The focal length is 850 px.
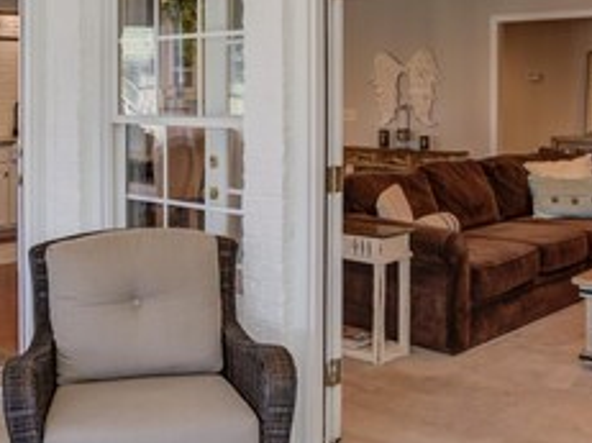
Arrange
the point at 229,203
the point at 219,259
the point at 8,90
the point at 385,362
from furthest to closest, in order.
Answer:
1. the point at 8,90
2. the point at 385,362
3. the point at 229,203
4. the point at 219,259

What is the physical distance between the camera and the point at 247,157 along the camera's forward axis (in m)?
3.26

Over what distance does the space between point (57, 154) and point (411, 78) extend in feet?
17.9

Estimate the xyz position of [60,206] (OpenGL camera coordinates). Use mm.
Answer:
(-1135, 76, -3990)

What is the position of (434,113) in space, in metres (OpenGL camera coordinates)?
(1.37, 1.11, -8.71)

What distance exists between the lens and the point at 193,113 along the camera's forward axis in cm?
364

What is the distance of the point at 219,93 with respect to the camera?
11.6 ft

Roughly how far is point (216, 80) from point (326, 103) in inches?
23.5

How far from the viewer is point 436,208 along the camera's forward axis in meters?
5.75

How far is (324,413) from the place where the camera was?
3.37 metres

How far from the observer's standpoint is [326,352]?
11.0 ft

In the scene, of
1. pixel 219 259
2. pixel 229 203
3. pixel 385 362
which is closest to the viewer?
pixel 219 259

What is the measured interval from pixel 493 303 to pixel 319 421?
2012 millimetres

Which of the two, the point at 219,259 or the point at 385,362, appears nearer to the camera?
the point at 219,259

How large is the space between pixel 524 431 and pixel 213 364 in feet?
5.18

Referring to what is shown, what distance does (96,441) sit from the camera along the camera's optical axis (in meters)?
2.31

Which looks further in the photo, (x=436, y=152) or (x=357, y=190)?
(x=436, y=152)

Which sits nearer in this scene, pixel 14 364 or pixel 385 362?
pixel 14 364

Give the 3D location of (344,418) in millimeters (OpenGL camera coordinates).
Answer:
(189, -820, -3786)

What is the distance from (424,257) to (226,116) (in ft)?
5.59

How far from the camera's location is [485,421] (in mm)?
3844

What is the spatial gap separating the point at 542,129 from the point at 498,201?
3.82 m

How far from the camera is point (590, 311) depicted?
4677 millimetres
